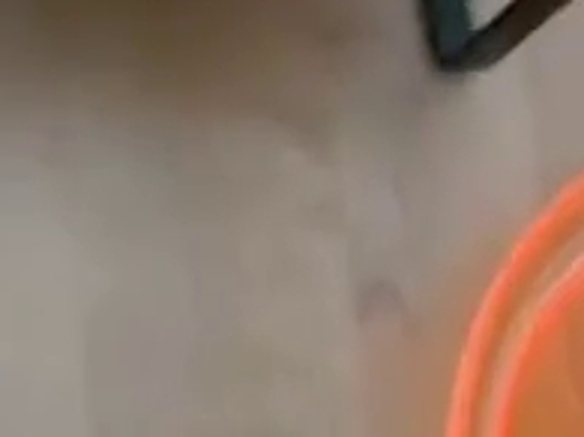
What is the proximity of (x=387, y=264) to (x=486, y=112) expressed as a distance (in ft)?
0.128

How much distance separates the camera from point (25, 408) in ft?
0.472

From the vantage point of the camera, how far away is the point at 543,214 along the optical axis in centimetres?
17.8

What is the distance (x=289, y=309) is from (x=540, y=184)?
0.061 m

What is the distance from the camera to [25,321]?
14.7cm

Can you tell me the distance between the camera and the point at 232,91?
16.8 cm

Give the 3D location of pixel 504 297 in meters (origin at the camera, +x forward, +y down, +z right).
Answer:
(0.174, 0.014, 0.039)

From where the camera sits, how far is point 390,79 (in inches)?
7.15

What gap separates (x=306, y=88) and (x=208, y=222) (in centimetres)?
3.1

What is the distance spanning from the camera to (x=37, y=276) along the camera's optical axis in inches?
5.86

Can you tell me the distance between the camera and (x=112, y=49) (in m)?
0.162

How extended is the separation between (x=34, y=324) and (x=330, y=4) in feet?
0.251

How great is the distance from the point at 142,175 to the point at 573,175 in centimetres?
8.7

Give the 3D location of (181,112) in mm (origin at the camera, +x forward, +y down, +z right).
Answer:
(163, -16, -17)

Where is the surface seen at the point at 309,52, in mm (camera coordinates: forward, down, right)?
(176, -29, 4)

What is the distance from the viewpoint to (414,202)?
0.177 metres

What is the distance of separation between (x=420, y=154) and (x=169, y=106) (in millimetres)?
46

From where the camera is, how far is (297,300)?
164 millimetres
